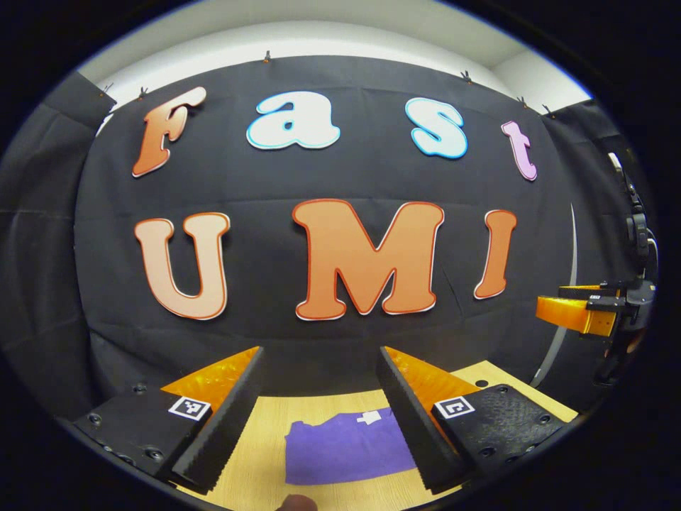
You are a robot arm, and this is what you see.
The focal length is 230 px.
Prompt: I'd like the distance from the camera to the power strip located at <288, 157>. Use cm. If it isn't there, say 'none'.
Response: none

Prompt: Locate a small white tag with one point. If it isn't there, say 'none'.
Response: <369, 417>

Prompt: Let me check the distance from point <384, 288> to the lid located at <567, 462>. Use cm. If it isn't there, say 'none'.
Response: none

